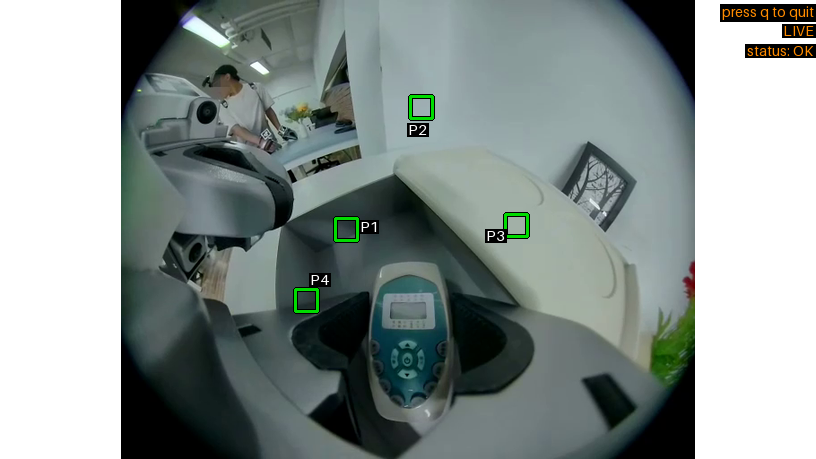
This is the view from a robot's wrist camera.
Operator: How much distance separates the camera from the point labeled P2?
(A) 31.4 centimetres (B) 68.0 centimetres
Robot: (A)
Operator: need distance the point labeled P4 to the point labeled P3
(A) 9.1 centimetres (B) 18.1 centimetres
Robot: (B)
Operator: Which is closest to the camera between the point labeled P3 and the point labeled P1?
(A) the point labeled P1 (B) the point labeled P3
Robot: (B)
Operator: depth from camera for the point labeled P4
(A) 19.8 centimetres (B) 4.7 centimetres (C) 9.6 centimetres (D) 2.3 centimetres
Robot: (C)
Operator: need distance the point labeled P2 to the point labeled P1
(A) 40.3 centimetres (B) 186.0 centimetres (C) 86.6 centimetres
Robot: (A)
